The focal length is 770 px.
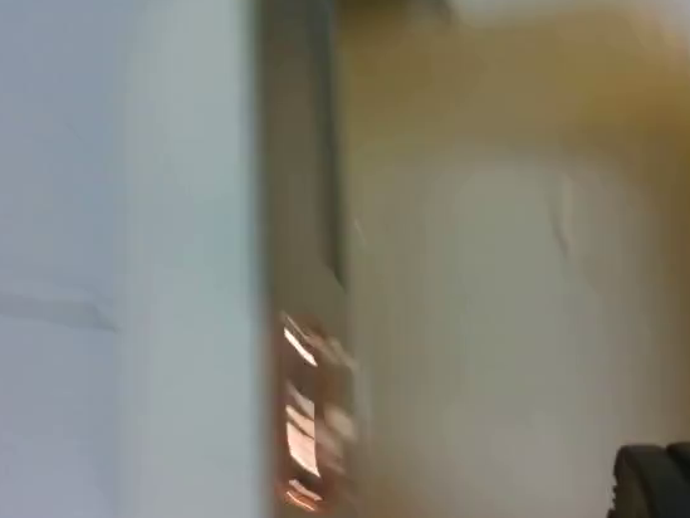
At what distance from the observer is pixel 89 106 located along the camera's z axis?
0.526 m

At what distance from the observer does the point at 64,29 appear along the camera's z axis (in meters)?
0.502

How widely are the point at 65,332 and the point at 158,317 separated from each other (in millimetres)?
69

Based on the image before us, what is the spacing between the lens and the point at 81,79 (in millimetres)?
517

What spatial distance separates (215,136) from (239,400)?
193 mm

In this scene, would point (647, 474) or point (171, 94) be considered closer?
point (647, 474)

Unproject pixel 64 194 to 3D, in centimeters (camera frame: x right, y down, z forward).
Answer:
(-18.5, -4.2, 51.8)

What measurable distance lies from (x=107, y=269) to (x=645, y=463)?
498 millimetres

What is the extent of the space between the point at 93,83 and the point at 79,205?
0.268ft

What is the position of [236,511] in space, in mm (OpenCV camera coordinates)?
(-72, 169, 515)

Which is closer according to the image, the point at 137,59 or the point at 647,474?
the point at 647,474

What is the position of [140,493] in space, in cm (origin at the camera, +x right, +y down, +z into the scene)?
(-14.9, 17.0, 56.0)

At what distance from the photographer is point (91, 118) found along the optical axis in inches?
20.80

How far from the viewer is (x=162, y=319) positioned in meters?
0.574

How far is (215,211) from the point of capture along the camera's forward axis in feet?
1.846

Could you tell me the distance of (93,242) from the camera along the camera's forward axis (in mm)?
544

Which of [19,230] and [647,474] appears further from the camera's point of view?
[19,230]

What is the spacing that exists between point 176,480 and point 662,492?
19.37 inches

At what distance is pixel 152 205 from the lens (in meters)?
0.586

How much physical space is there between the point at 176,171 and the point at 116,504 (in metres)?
0.252

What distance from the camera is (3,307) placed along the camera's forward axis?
0.491 m
